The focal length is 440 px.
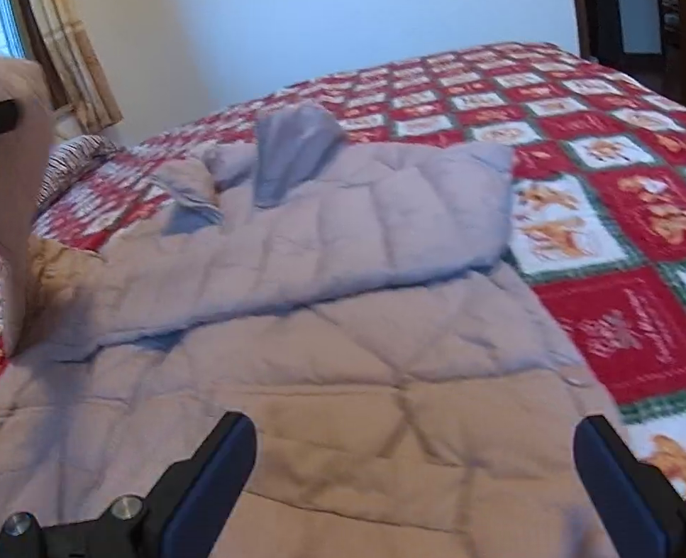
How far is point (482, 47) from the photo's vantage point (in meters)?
1.07

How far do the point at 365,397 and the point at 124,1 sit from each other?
2550mm

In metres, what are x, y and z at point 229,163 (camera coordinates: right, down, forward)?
(-0.143, -0.141, 0.516)

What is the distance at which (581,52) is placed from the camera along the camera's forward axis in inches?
71.62

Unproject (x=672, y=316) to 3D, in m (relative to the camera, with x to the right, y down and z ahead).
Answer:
(0.181, 0.019, 0.191)

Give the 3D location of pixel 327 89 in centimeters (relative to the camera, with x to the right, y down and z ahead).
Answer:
(-5.3, -49.7, 107.5)

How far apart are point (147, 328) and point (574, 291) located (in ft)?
0.91

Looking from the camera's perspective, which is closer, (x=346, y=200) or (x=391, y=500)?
(x=391, y=500)

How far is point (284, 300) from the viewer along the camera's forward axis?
27.0 cm

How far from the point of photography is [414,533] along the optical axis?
14.2cm

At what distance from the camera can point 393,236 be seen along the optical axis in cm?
28.4

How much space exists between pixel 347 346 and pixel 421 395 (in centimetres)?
5.3

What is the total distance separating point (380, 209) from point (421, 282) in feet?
0.26

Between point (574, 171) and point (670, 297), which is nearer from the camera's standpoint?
point (670, 297)

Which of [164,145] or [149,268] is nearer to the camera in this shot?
[149,268]

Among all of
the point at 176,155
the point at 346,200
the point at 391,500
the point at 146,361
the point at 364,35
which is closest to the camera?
the point at 391,500

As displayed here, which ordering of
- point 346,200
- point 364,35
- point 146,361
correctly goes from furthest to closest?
point 364,35 > point 346,200 > point 146,361

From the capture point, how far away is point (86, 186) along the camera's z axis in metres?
1.16

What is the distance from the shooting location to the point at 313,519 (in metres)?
0.16

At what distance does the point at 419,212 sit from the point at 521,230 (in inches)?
3.07

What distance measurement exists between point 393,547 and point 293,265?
19.2cm

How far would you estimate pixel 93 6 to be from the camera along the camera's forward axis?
1.71 m

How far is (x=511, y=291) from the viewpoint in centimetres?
23.7
